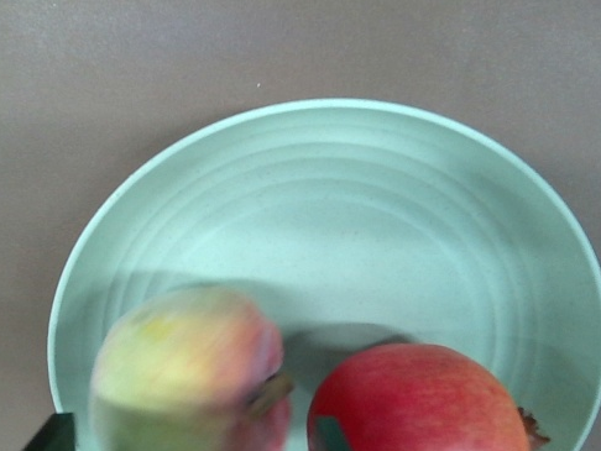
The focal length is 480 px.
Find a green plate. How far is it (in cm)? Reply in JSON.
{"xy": [372, 223], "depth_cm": 20.0}
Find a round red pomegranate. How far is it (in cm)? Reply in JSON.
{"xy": [428, 417], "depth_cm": 15.2}
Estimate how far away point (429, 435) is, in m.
0.150
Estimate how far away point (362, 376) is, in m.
0.172
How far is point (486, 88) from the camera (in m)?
0.187
